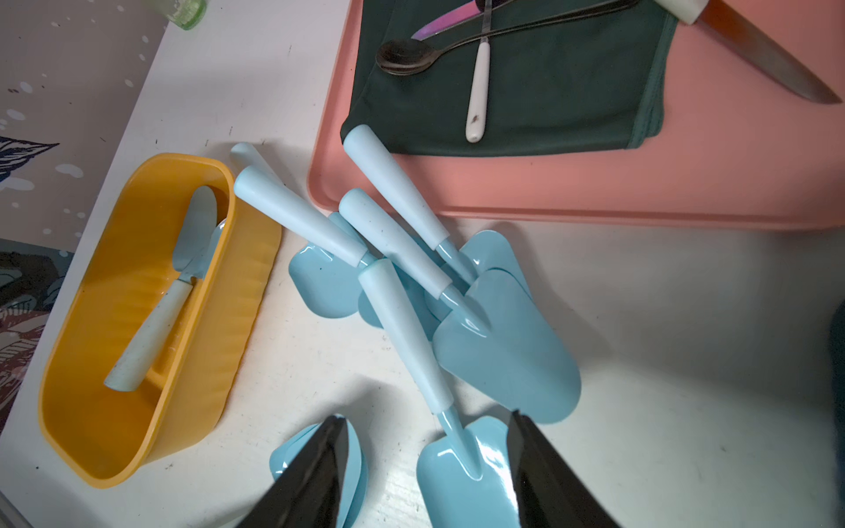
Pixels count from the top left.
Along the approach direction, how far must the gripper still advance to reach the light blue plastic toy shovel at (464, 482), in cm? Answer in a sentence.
The light blue plastic toy shovel at (464, 482) lies ahead of the gripper tips, along the gripper axis, by 5.1 centimetres.

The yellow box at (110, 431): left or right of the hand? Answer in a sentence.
From the hand's current position, the yellow box at (110, 431) is to the left.

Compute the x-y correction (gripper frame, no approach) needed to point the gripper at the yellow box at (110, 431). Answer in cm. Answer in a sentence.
It's 27.6 centimetres left and 15.2 centimetres down in the gripper's frame.

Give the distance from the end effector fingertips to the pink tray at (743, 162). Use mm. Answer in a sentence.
The Euclidean distance from the gripper fingertips to the pink tray at (743, 162) is 240 millimetres.

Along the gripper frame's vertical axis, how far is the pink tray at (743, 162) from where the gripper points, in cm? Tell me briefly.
Move the gripper 5.7 centimetres up.

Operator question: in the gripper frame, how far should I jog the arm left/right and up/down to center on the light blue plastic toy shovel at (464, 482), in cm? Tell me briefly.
Move 2.6 centimetres right and 12.1 centimetres down.

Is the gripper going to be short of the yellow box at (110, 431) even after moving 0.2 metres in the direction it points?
no

